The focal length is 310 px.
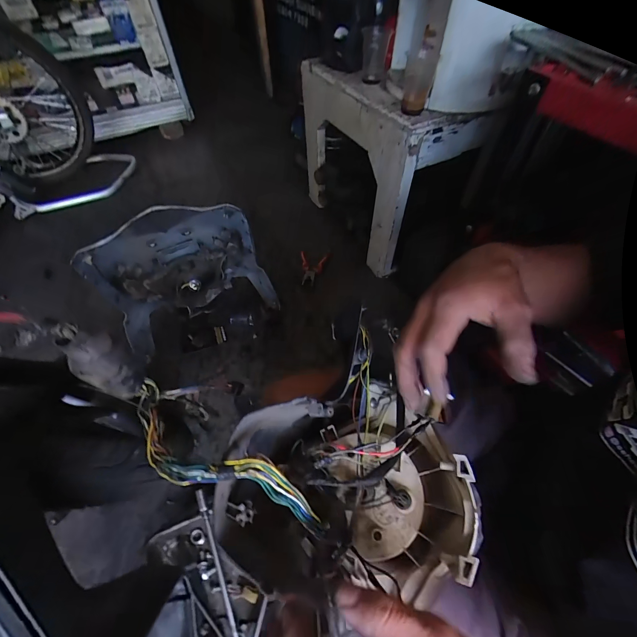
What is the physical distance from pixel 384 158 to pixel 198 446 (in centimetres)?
75.0

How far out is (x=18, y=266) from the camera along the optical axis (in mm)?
1063

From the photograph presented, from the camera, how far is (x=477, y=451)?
386 mm

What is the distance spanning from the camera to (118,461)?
1.195 ft

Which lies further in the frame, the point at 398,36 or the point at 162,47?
the point at 162,47

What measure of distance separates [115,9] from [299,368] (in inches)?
56.84

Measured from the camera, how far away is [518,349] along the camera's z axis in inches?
8.94

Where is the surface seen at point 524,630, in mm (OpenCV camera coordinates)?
(197, 298, 294)

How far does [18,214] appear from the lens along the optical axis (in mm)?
1121

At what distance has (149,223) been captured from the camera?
59.9cm

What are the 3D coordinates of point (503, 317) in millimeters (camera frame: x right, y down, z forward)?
(144, -1, 240)

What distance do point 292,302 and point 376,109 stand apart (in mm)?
494

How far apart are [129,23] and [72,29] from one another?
0.204 m

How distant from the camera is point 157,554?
541 millimetres

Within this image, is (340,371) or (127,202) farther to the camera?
(127,202)

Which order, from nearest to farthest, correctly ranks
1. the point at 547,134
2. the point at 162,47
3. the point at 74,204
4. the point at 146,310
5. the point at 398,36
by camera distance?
the point at 547,134
the point at 398,36
the point at 146,310
the point at 74,204
the point at 162,47

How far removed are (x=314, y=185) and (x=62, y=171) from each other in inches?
40.46

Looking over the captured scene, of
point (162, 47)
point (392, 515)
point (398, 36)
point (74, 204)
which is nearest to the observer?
point (392, 515)

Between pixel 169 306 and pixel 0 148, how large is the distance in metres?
1.004

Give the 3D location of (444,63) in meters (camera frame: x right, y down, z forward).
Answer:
(0.233, -0.472, 0.570)

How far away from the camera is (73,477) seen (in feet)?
1.058

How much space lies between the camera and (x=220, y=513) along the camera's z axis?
0.764ft

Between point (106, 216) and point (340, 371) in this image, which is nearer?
point (340, 371)
